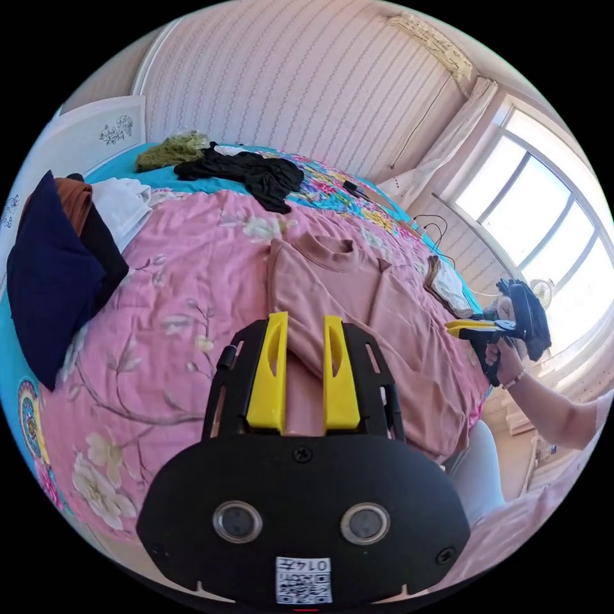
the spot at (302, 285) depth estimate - 0.322 metres.
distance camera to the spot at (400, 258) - 0.607 metres.
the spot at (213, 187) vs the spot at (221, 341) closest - The spot at (221, 341).
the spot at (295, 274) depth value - 0.330 metres.
